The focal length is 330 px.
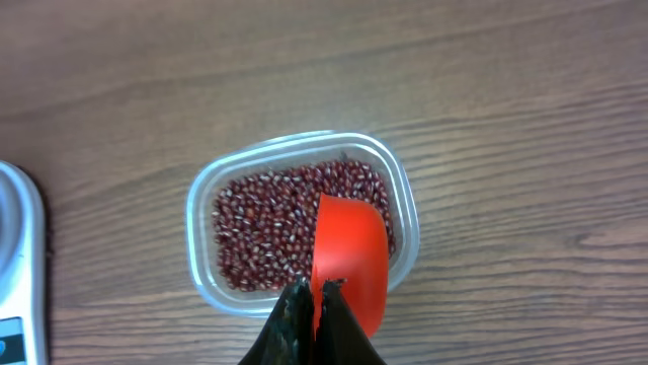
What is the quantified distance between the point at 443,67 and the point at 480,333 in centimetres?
23.3

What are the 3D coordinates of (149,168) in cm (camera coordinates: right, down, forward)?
(-17.2, -1.2, 32.7)

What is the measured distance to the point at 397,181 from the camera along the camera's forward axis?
225 mm

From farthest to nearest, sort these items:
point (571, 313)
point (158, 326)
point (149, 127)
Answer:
point (149, 127) > point (158, 326) > point (571, 313)

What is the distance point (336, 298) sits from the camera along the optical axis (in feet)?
0.262

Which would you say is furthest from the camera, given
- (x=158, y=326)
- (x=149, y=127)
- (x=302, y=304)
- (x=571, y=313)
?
(x=149, y=127)

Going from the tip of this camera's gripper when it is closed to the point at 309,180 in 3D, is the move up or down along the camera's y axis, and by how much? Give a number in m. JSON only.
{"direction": "up", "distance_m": 0.035}

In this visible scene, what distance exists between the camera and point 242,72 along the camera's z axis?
33.4 cm

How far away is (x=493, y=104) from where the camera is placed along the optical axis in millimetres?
295

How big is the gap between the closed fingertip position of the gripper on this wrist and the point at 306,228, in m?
0.168

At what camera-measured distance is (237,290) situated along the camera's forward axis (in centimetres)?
24.1

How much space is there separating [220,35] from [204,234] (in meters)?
0.221

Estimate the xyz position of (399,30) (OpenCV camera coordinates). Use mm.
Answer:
(76, -147, 321)

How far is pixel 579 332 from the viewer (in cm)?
25.3

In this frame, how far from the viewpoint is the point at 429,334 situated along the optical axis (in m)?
0.266

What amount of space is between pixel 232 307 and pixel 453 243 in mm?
183

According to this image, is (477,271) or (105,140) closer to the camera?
(477,271)

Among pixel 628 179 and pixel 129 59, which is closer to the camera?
pixel 628 179

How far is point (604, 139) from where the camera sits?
0.911ft

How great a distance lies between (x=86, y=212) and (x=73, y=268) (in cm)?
5.4

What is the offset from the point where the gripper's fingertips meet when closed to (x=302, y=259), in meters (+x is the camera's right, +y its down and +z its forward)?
(-0.015, 0.026, 0.164)

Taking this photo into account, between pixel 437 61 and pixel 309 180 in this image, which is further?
pixel 437 61

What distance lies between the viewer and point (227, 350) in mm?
283

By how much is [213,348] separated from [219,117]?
0.701ft

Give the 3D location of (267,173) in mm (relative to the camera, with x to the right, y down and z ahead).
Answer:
(-43, -6, 266)

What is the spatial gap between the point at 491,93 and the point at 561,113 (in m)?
0.061

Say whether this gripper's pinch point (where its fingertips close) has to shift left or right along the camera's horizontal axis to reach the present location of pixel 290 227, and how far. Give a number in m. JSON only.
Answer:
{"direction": "left", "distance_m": 0.025}
